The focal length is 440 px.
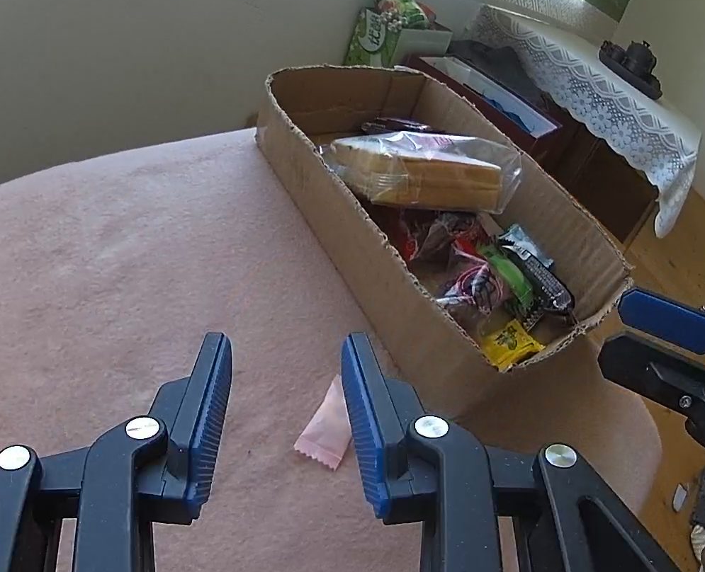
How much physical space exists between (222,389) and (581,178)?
1.486 meters

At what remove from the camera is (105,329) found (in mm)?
194

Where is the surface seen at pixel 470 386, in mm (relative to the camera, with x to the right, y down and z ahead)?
(54, 46, 191)

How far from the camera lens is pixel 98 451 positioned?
2.67 inches

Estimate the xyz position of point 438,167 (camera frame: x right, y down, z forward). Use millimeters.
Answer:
(52, -68, 247)

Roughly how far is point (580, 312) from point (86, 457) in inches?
12.53

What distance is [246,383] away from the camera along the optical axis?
204 millimetres

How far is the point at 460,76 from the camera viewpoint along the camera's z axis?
0.844m

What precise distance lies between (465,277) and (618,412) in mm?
163

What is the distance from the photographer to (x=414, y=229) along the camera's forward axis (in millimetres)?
279

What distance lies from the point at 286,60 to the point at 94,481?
33.08 inches

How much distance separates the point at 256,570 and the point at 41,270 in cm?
19.0

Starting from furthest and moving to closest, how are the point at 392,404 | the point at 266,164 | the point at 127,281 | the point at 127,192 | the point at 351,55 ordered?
the point at 351,55 > the point at 266,164 > the point at 127,192 > the point at 127,281 > the point at 392,404

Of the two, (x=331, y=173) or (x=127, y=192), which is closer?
(x=331, y=173)

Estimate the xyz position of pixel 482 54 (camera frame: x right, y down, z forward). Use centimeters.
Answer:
(35.0, -57.1, 96.4)

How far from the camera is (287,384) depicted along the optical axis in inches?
8.30

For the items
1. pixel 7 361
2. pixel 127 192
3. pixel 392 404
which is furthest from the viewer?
pixel 127 192

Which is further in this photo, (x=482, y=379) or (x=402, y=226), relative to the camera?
(x=402, y=226)

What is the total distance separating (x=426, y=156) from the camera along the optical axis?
241mm

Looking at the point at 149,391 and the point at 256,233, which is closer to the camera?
the point at 149,391

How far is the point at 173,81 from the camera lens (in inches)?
24.65

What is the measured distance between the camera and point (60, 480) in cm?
6.2

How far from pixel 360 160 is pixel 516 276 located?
122mm
